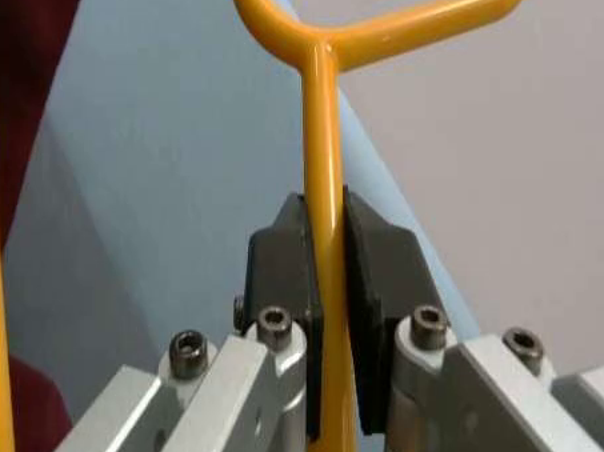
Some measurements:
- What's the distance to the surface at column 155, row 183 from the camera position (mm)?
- around 606 millimeters
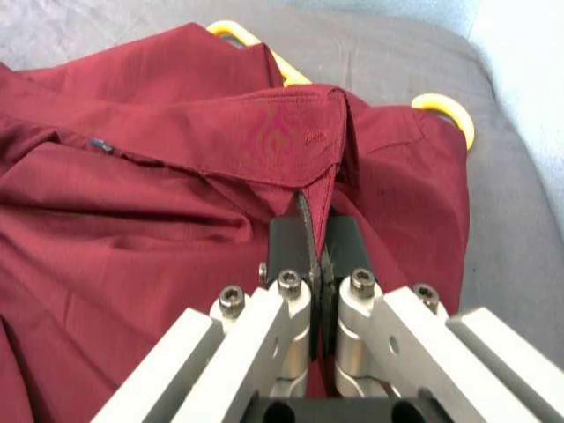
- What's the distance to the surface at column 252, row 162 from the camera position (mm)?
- around 164 millimeters
